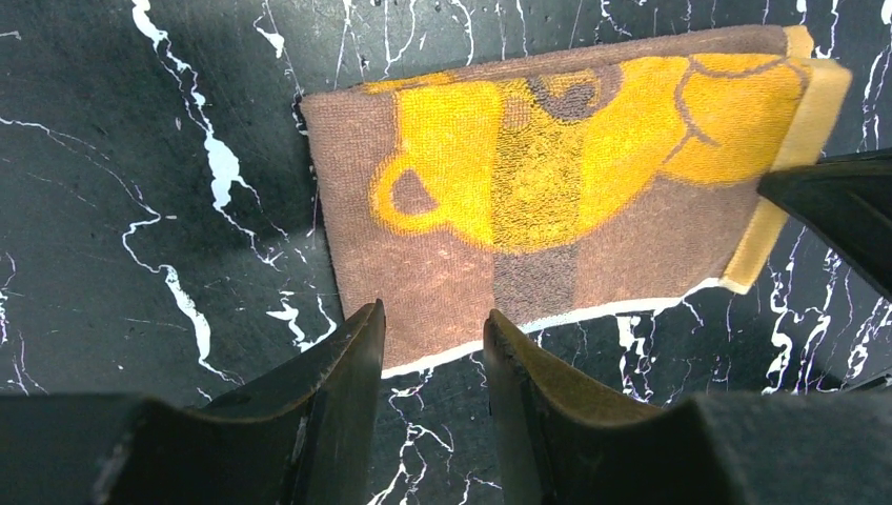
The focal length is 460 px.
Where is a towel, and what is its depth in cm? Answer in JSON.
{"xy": [536, 181], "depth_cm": 20.9}
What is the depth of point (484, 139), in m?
0.191
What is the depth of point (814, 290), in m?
0.347
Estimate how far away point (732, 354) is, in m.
0.344
